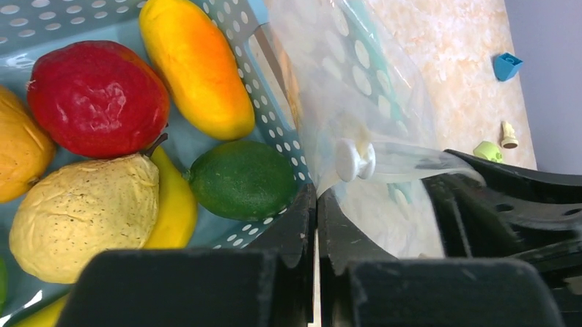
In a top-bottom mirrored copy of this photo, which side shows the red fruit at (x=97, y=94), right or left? Left
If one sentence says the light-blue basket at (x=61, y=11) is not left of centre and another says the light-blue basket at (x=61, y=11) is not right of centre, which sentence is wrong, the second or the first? The first
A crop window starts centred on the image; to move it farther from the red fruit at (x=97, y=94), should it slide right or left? Right
